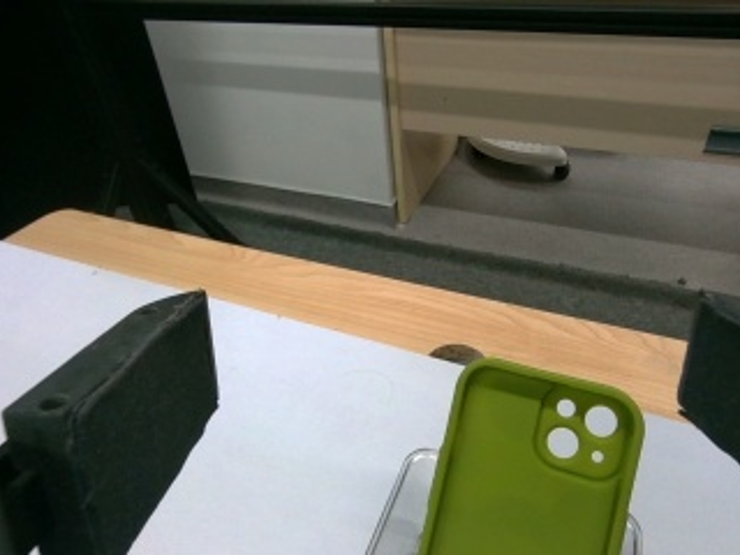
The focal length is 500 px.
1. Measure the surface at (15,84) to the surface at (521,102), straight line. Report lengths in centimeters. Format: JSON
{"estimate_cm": 123.9}
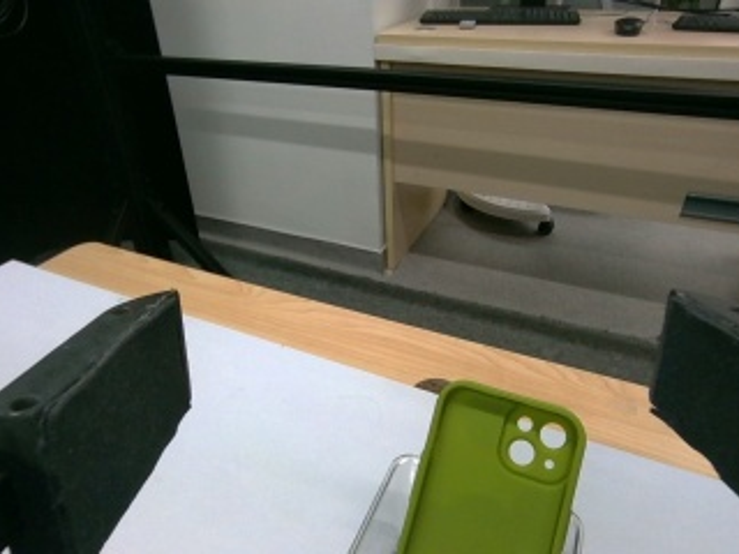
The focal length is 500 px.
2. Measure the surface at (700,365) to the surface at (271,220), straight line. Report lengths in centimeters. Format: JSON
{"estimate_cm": 182.6}
